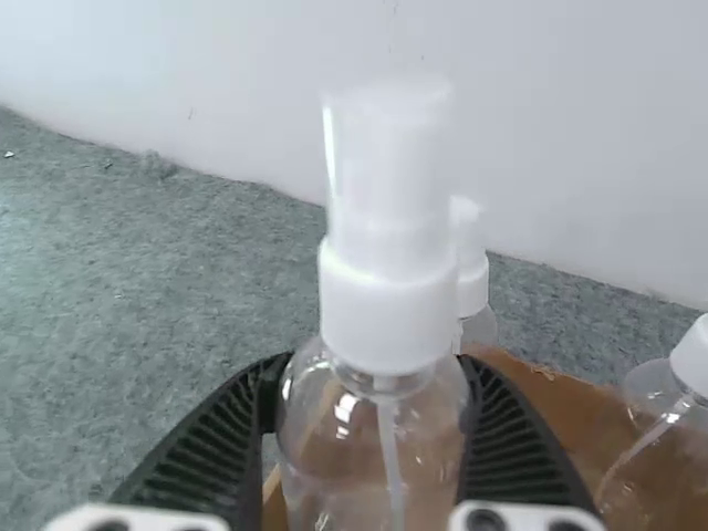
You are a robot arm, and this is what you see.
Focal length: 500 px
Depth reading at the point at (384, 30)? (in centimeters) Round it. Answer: about 31 centimetres
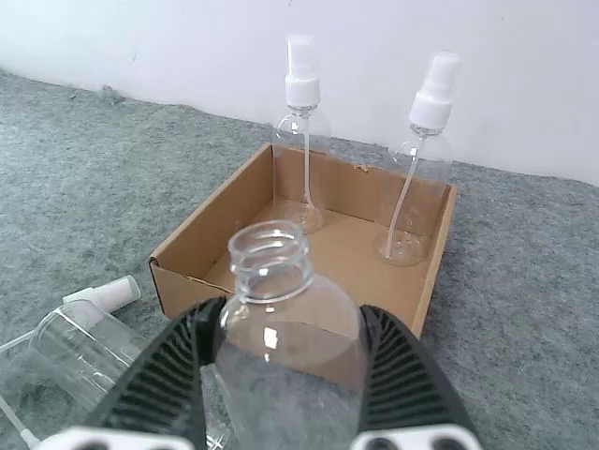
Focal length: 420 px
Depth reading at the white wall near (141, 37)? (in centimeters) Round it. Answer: about 46 centimetres
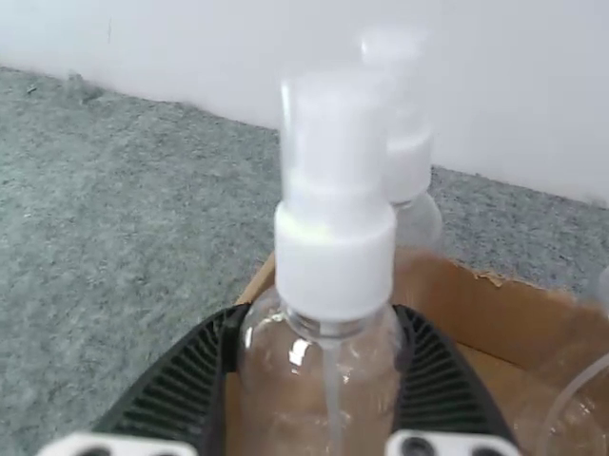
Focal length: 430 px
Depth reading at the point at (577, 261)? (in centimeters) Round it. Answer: about 25 centimetres
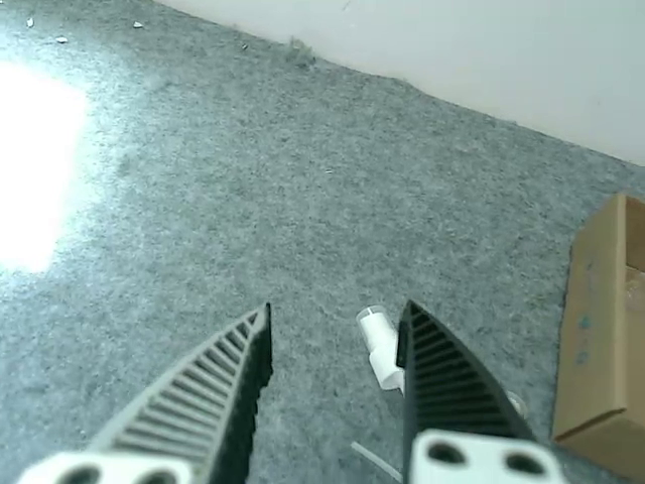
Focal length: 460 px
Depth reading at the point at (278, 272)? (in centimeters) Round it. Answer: about 25 centimetres
